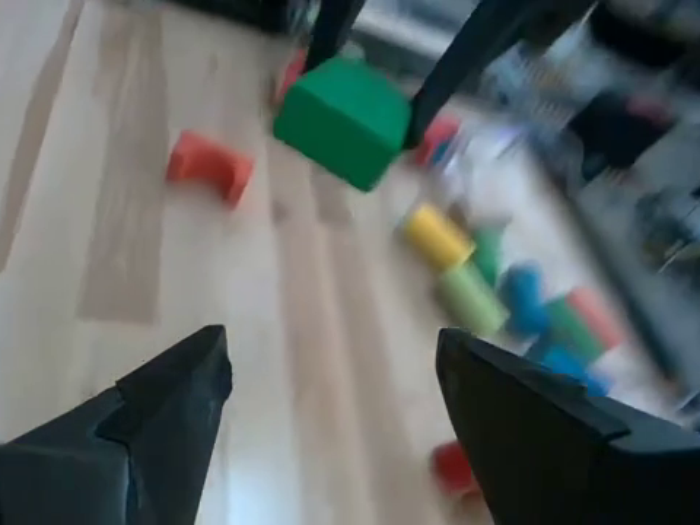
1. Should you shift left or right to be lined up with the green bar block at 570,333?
That's right.
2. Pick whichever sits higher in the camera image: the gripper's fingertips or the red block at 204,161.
In the camera image, the red block at 204,161 appears higher than the gripper's fingertips.
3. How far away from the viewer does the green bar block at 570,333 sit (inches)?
It's about 15.9 inches away.
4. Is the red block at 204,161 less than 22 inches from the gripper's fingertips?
Yes
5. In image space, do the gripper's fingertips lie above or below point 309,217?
In the photo, the gripper's fingertips are below point 309,217.
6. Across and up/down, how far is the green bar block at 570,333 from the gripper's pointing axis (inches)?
Move the gripper 8.9 inches right and 5.6 inches down.
